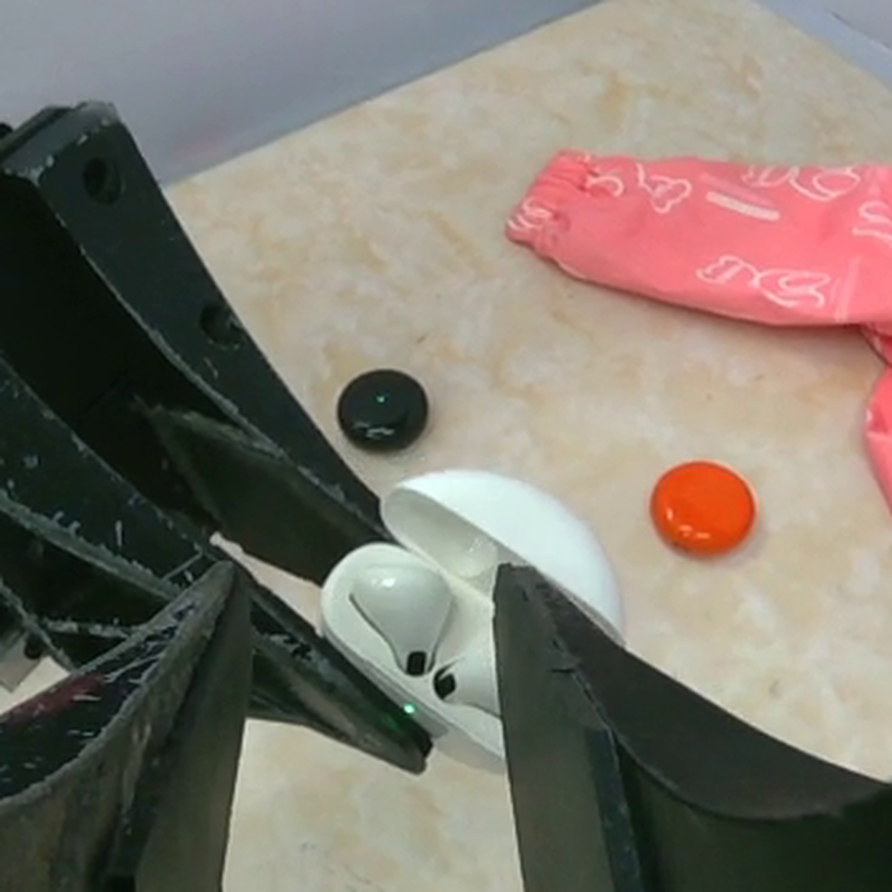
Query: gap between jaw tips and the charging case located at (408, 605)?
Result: About 0.016 metres.
